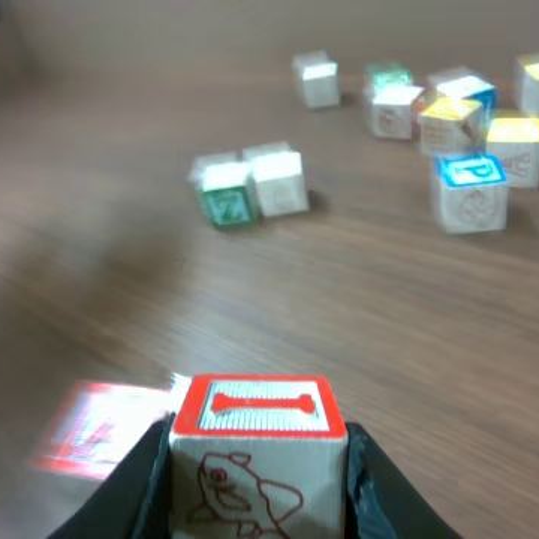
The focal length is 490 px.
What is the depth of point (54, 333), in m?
0.278
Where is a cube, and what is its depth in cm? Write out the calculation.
Pixel: (258, 433)
Endpoints: (171, 456), (345, 456)
Apparent size = 345 − 171 = 174 px
Real size ≈ 2.9 cm
Distance = focal length × real size ÷ apparent size = 490 × 2.9 ÷ 174 = 8.2 cm
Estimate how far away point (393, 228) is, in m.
0.285
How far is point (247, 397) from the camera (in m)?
0.095
